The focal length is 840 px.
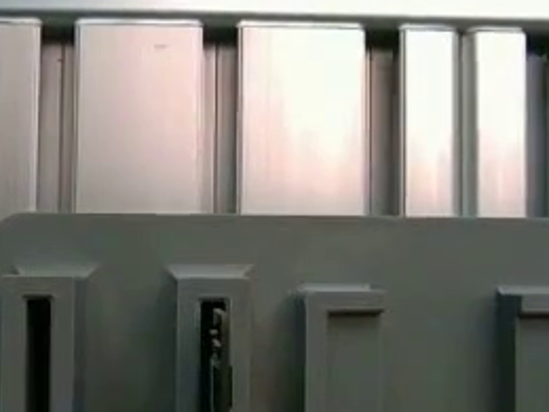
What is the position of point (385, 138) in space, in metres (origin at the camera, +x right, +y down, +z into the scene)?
(0.027, -0.017, 0.214)

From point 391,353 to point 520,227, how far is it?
43mm

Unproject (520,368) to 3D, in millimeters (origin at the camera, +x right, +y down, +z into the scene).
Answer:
(54, 36, 194)

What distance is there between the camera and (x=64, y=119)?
0.661ft

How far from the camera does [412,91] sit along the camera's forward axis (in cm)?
21.2

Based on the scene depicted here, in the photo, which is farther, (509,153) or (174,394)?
(509,153)

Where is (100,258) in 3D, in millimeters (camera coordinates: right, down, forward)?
(-41, 12, 191)

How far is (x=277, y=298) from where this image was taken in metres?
0.196

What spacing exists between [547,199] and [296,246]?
2.64 inches

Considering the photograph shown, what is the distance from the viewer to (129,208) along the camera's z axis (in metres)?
0.198

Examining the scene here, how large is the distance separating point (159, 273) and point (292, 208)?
0.118 feet

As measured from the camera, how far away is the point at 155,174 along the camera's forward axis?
0.200 m

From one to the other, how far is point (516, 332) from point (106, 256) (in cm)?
9.4

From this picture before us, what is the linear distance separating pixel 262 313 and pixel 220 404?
30mm

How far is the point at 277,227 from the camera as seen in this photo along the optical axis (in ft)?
0.648

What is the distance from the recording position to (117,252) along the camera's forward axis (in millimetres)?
192

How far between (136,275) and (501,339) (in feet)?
0.280

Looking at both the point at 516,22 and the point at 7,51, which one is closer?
the point at 7,51

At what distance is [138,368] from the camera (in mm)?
191

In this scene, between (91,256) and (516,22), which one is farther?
(516,22)

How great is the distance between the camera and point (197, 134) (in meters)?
0.203
